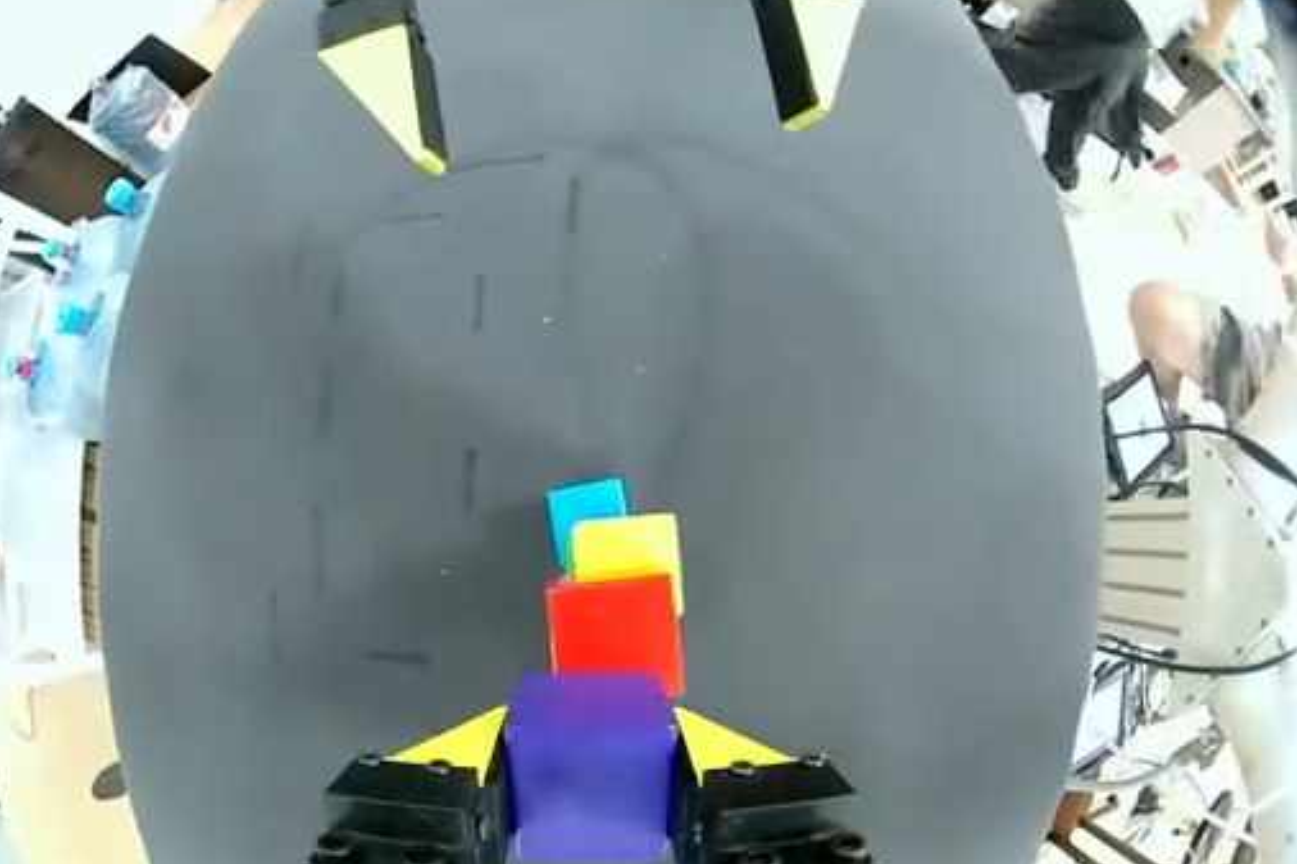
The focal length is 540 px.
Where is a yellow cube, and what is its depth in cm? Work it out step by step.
Position in the image: (611, 549)
Endpoints: (570, 564), (680, 564)
Size in the image = 680 - 570 = 110 px
Real size: about 3.2 cm
Depth = focal length * real size / size in the image = 540 * 3.2 / 110 = 15.7 cm
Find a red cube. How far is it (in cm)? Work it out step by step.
Position in the image: (606, 626)
Endpoints: (551, 642), (679, 635)
Size in the image = sqrt((679 - 551)^2 + (642 - 635)^2) = 128 px
Real size: about 3.1 cm
Depth = focal length * real size / size in the image = 540 * 3.1 / 128 = 13.1 cm
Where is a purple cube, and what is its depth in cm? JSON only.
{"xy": [590, 737], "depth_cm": 8.4}
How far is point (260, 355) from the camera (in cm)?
26.1
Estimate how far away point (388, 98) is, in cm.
8.6
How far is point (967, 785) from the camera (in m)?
0.228
